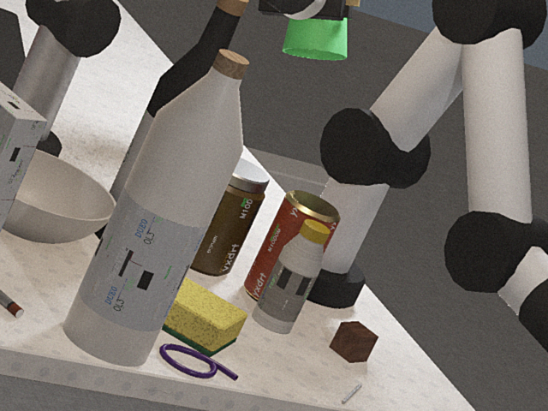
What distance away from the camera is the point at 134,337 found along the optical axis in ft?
6.336

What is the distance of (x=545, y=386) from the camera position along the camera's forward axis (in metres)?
4.791

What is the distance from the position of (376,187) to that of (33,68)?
0.404 m

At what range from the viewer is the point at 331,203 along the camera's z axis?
2.305 metres

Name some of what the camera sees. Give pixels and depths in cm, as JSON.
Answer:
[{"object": "bottle", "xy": [160, 218], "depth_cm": 188.7}]

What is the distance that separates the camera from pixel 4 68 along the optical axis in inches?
101.00

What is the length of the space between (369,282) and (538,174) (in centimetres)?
177.1

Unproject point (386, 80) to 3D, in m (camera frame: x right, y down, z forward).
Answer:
(0.376, -0.416, 6.831)

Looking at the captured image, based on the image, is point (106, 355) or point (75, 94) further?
point (75, 94)

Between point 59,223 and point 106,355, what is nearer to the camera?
point 106,355

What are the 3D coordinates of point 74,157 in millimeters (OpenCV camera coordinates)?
(-235, -56, 2411)

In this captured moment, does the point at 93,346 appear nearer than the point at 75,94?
Yes

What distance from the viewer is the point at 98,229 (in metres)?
2.127

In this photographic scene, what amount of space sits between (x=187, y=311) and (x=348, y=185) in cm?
32.6

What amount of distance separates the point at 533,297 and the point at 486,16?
11.83 inches

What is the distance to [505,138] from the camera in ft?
7.097

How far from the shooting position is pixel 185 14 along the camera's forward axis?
21.279 feet

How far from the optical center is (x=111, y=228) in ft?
6.290
